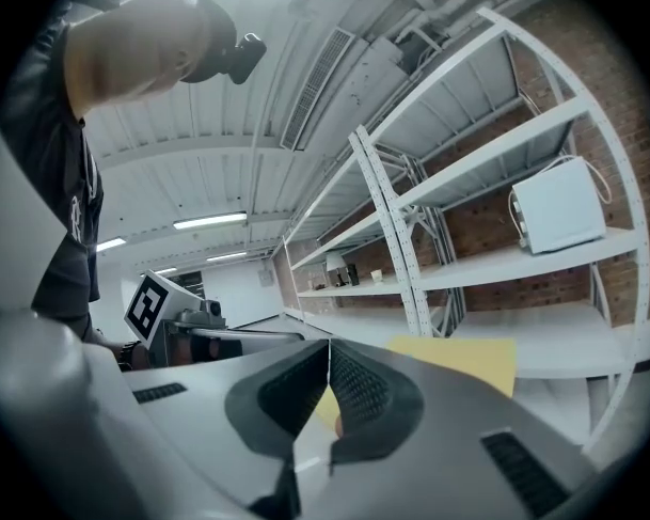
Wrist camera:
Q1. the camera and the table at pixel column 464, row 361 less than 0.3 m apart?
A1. no

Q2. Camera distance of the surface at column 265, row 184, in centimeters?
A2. 259.1 cm

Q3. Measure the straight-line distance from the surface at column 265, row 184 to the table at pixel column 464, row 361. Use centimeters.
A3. 317.5 cm

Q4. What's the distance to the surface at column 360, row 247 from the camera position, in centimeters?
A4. 206.1 cm

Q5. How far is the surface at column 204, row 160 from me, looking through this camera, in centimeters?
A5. 161.4 cm

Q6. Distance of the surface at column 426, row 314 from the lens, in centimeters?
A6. 71.4 cm

